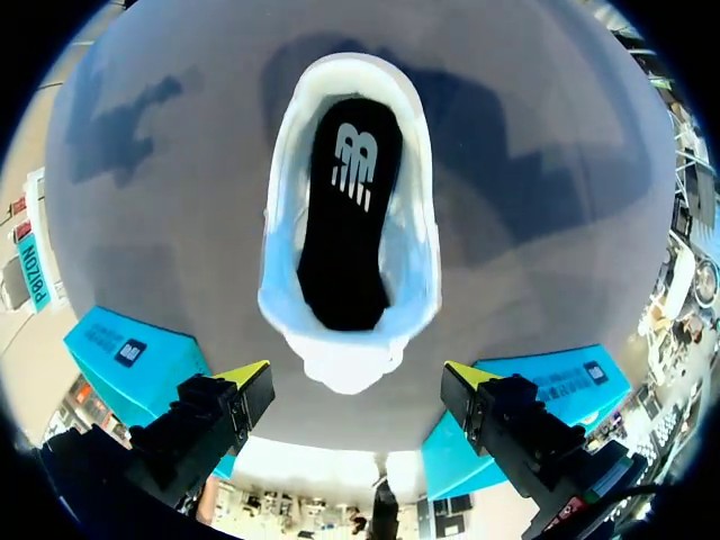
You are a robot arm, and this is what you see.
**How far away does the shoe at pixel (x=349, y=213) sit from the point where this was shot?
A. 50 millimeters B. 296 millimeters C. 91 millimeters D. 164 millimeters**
D.

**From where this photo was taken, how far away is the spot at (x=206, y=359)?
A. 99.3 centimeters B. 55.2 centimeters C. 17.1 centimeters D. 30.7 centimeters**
D.

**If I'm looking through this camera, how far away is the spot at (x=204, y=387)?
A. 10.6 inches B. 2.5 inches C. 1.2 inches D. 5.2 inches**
B.

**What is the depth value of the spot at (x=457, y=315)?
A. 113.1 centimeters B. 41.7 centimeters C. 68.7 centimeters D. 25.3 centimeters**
D.

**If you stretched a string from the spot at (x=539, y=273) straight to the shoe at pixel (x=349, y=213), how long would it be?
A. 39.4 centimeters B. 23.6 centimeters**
B.

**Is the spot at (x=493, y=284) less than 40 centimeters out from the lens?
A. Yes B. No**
A.

